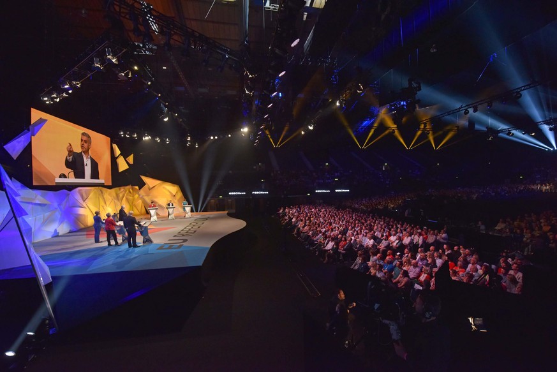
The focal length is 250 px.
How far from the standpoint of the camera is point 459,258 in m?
6.03

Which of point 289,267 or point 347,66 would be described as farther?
point 347,66

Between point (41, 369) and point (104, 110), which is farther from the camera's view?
point (104, 110)

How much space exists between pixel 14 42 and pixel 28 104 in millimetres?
1746

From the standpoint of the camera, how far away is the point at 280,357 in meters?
3.77

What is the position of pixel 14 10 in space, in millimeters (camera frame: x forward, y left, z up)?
(6340, 6790, 4510)

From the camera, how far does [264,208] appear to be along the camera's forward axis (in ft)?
62.7

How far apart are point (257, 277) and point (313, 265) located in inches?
76.4

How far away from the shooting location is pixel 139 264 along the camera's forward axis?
569cm

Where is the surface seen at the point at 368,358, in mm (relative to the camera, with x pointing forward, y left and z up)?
(3740, -1364, -2622)

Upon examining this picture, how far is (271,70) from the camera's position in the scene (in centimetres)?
675

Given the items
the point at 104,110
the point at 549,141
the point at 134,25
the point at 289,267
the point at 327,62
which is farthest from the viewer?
the point at 549,141

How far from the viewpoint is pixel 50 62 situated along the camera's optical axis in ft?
26.6

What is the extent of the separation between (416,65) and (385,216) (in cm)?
659

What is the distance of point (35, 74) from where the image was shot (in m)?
7.86

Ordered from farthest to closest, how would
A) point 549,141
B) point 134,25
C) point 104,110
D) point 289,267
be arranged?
point 549,141
point 104,110
point 289,267
point 134,25

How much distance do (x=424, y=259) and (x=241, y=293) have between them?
14.3ft

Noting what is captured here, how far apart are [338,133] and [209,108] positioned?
12.5 m

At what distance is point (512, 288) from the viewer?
15.3ft

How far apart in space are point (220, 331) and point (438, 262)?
194 inches

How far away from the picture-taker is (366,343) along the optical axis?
12.8ft

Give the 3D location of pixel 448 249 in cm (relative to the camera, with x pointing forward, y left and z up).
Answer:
(640, -442, -166)

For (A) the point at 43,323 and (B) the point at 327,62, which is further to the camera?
(B) the point at 327,62
